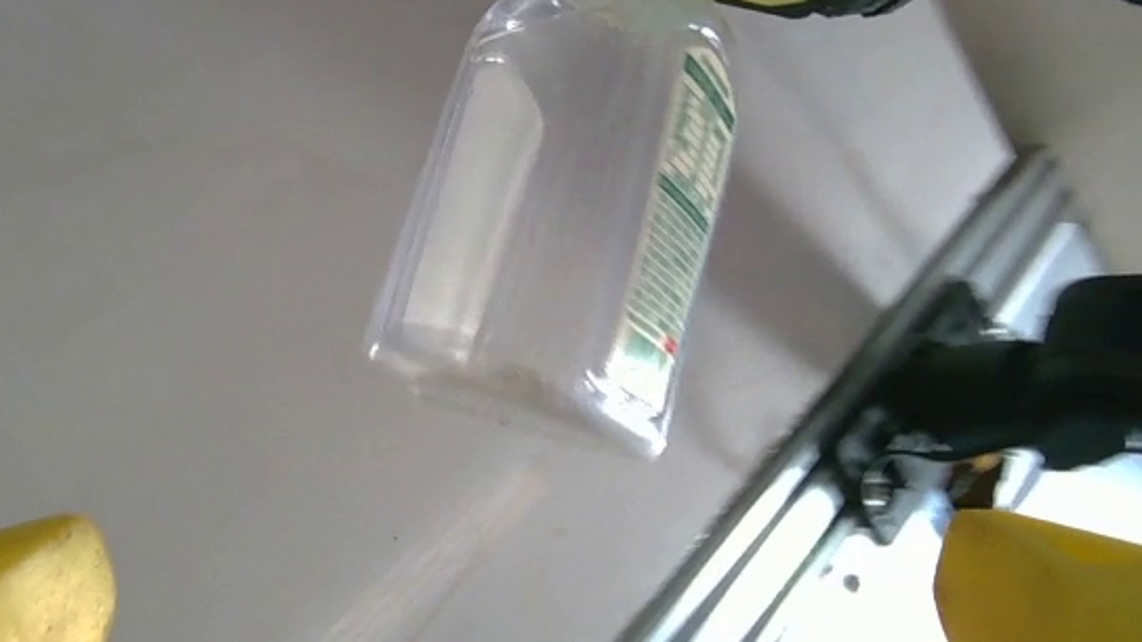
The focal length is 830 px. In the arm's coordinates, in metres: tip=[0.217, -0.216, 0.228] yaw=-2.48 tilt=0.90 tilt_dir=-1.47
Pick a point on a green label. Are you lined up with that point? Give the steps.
Green label: at (701, 129)
Spot straight below the gripper: (159, 515)
Gap right in the image ≈ 0.071 m
Gap up in the image ≈ 0.082 m
Image right, in the arm's axes = (cos(yaw), sin(yaw)) = (cos(-2.48), sin(-2.48)) = (-0.789, -0.614)
Image up, in the arm's axes = (-sin(yaw), cos(yaw)) = (0.614, -0.789)
Move = gap right * image right + gap up * image up = 0.071 * (-0.789, -0.614) + 0.082 * (0.614, -0.789) = (-0.006, -0.108) m
New position = tip + move = (0.217, -0.216) + (-0.006, -0.108) = (0.211, -0.324) m
Length of the move = sqrt((-0.006)^2 + (-0.108)^2) = 0.108 m
Lined up (within 0.02 m)? 0.108 >= 0.02, so no
